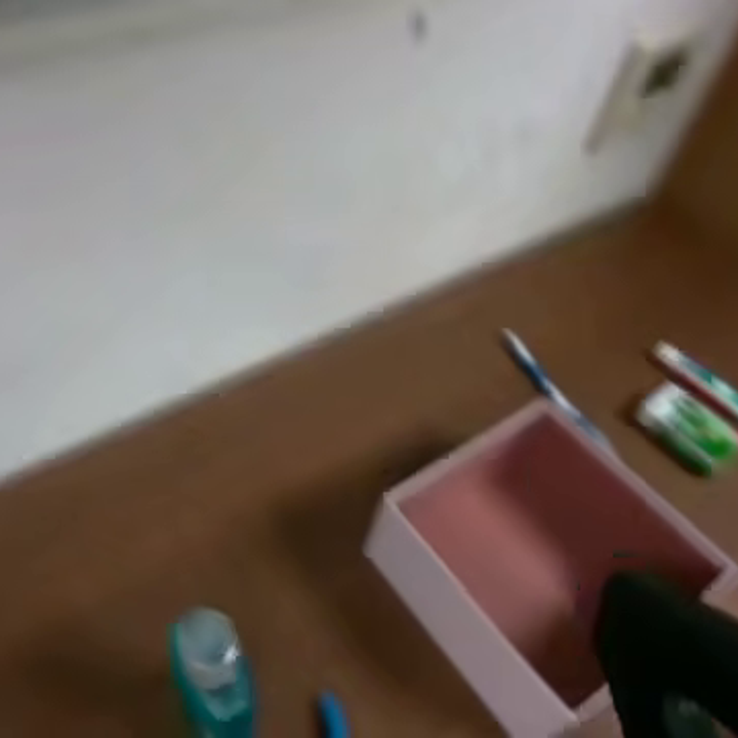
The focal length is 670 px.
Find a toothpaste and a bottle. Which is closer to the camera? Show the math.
Toothpaste: at (706, 382), depth ≈ 72.4 cm
Bottle: at (210, 665), depth ≈ 35.3 cm
Depths: 35.3 < 72.4
Answer: bottle
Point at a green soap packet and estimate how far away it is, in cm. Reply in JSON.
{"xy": [691, 431], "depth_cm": 66.4}
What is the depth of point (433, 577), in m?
0.497
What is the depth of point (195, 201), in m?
0.521
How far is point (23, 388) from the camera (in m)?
0.552
